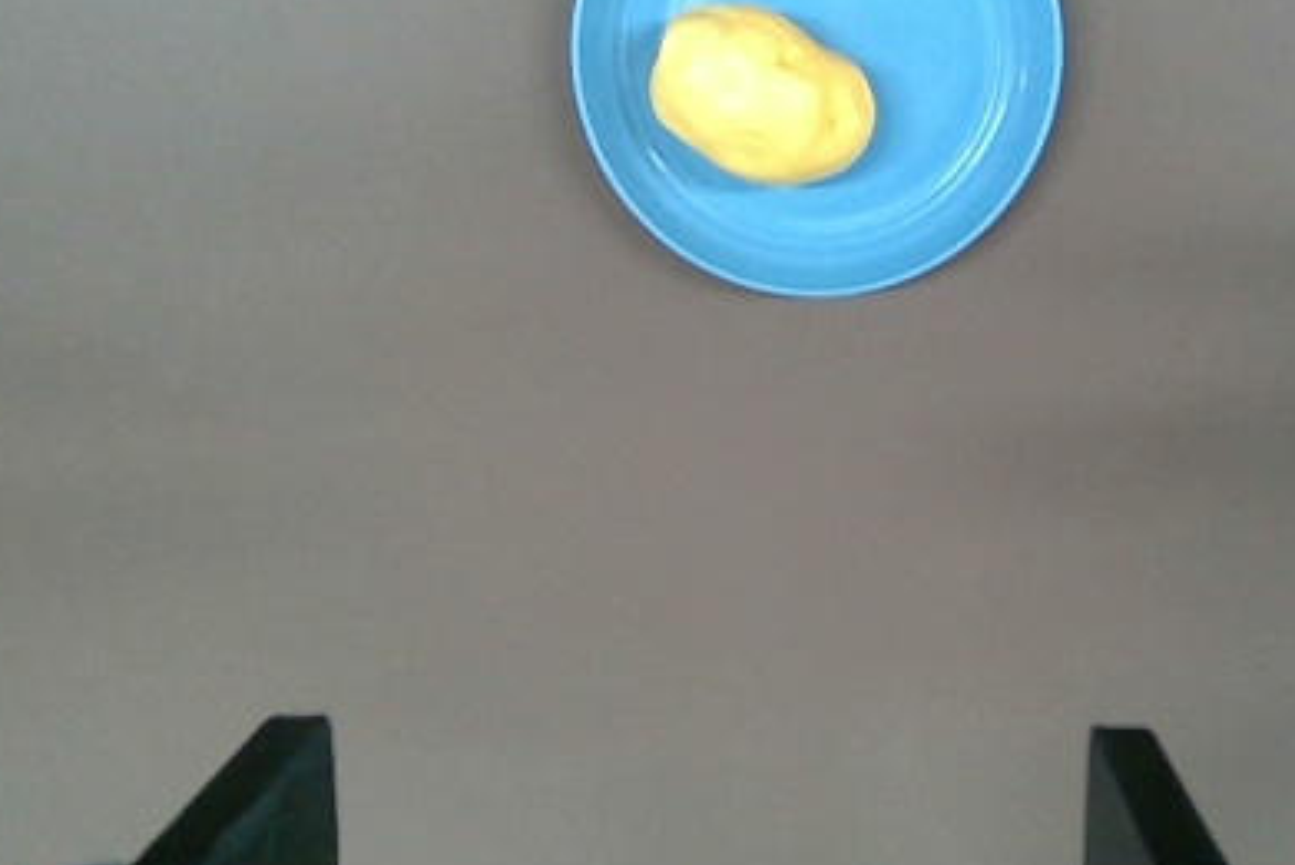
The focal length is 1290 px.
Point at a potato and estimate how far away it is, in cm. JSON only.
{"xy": [760, 94], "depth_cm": 49.3}
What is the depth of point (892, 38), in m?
0.537
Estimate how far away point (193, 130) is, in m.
0.557
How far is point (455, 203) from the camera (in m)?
0.562
